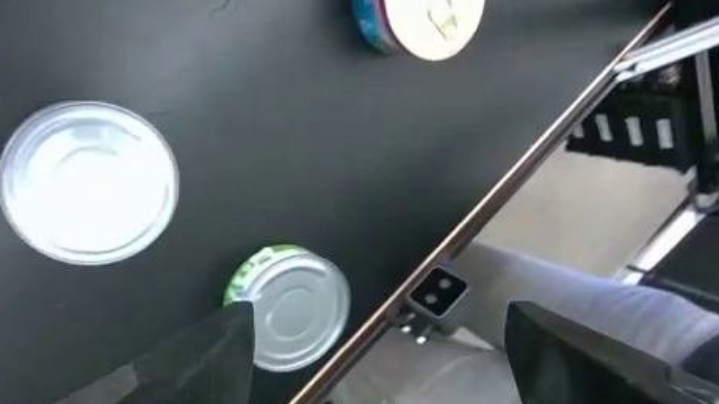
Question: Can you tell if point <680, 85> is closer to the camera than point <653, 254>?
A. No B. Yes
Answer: B.

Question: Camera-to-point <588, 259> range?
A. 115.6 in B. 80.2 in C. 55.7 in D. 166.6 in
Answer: B.

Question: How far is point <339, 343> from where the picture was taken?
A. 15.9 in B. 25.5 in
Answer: A.

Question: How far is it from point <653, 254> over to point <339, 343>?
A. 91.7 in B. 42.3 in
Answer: A.

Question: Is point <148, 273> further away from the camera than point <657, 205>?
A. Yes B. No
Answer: B.

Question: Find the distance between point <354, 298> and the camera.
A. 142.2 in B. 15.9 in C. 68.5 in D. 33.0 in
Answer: B.

